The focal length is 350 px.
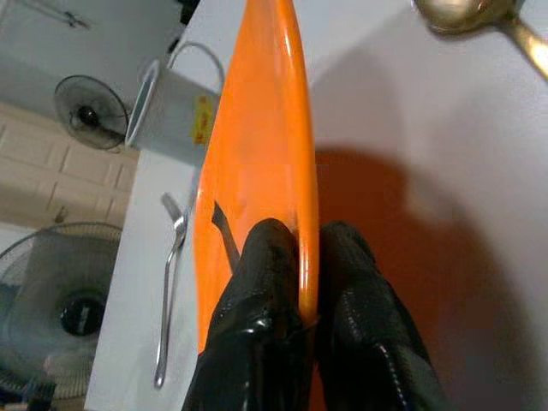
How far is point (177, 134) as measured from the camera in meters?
0.310

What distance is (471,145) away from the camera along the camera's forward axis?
11.9 centimetres

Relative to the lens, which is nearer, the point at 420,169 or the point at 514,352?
the point at 514,352

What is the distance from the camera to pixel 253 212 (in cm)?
14.5

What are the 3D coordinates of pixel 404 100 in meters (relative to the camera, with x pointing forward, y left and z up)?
(0.148, -0.056, 0.043)

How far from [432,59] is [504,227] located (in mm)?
76

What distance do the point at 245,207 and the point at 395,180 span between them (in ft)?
0.214

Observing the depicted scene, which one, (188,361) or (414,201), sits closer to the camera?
(414,201)

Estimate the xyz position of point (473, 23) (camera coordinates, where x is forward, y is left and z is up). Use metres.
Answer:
(0.127, -0.073, 0.065)

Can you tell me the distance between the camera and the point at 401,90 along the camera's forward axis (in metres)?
0.151

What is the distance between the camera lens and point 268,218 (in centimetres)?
9.2

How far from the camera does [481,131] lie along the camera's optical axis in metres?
0.117

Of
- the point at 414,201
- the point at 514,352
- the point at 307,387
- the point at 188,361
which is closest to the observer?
the point at 307,387

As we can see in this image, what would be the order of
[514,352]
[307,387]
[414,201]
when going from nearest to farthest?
[307,387] < [514,352] < [414,201]

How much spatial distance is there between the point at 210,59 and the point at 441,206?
15.94 inches

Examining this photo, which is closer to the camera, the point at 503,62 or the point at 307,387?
the point at 307,387

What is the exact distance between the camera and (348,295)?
0.210 ft

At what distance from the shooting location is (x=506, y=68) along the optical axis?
0.114m

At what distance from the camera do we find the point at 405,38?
0.519 ft

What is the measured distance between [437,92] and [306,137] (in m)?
0.089

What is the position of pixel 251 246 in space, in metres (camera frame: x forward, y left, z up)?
(0.079, 0.005, -0.010)

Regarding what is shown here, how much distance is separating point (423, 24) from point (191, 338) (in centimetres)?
27.3

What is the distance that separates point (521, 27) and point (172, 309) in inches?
13.11
